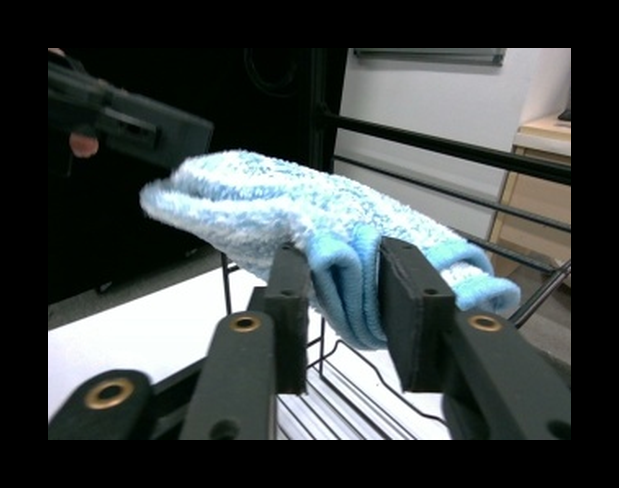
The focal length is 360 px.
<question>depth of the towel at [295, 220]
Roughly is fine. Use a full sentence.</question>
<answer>The towel at [295, 220] lies at roughly 11 centimeters from the camera.</answer>
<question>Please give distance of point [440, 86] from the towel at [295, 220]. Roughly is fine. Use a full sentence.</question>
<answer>As the crow flies, point [440, 86] to the towel at [295, 220] is 140 centimeters.</answer>
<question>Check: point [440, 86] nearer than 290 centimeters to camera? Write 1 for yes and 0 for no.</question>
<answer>1</answer>
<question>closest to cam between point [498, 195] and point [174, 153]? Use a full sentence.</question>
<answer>Depth-wise, of point [498, 195] and point [174, 153], the nearer is point [174, 153].</answer>
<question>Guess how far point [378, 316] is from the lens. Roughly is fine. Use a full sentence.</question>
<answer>From where the picture was taken, point [378, 316] is about 10 centimeters away.</answer>
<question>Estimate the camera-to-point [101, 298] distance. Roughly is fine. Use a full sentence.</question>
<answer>Point [101, 298] is at a depth of 147 centimeters.</answer>
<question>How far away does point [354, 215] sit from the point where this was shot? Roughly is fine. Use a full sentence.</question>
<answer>Measured from the camera, point [354, 215] is 10 centimeters away.</answer>
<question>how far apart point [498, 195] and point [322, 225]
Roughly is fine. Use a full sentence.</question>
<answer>As the crow flies, point [498, 195] to point [322, 225] is 137 centimeters.</answer>
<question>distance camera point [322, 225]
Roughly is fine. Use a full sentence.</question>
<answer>Point [322, 225] lies at roughly 10 centimeters from the camera.</answer>
